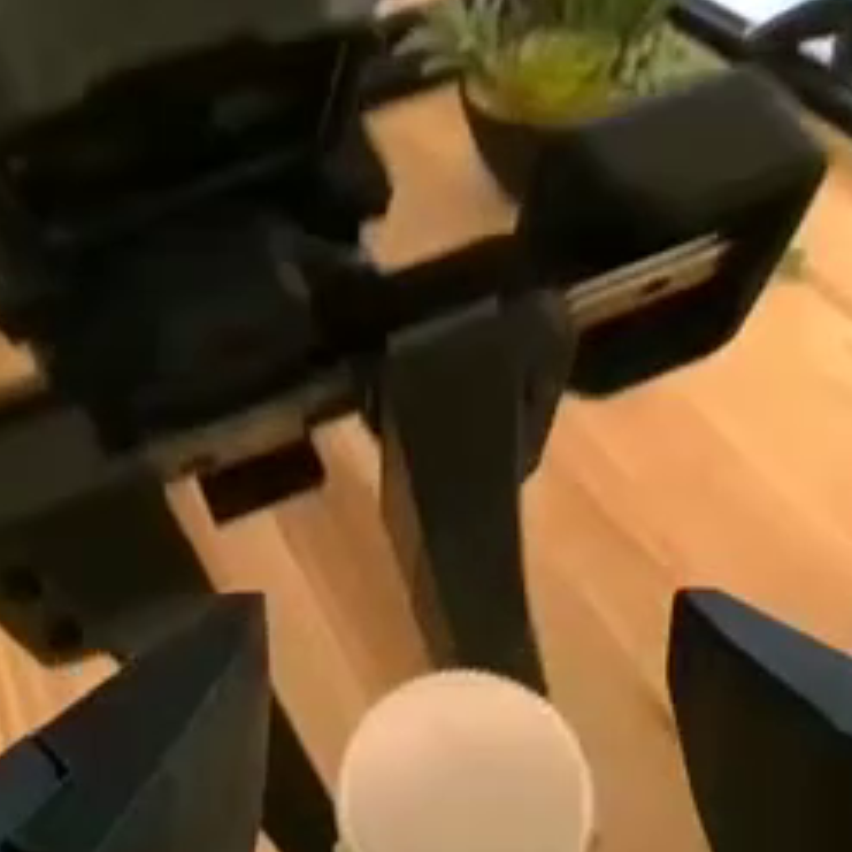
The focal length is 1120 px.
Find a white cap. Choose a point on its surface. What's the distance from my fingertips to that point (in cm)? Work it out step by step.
Where the fingertips would meet: pixel (489, 635), depth ≈ 10.9 cm
White cap: pixel (463, 781), depth ≈ 11.8 cm
Ahead = object depth − fingertip depth = 11.8 − 10.9 = 0.9 cm
Right of the fingertips ≈ -0.2 cm
Down from the fingertips ≈ 1.7 cm
Straight-line distance = √(ahead² + right² + down²) = √(0.9² + (-0.2)² + 1.7²) = 1.9 cm
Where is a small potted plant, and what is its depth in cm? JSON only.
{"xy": [560, 46], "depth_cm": 54.0}
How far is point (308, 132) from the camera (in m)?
0.152
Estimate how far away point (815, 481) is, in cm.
43.7
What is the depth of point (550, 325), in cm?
17.4
